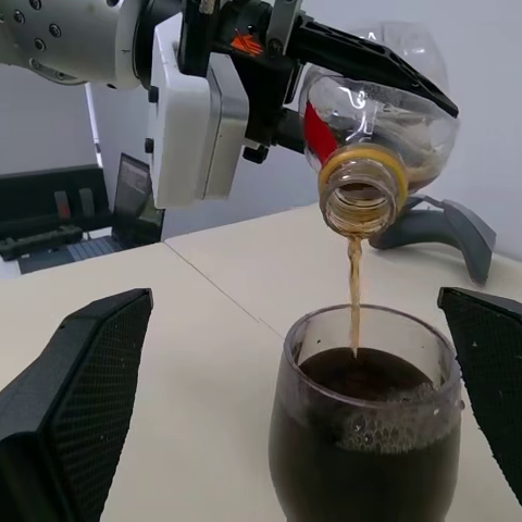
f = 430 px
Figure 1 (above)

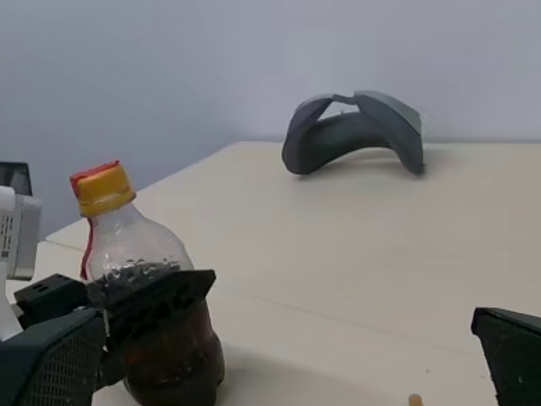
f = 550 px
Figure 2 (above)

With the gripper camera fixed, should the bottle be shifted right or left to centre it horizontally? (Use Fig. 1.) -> Left
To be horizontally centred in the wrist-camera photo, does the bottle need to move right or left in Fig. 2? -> Right
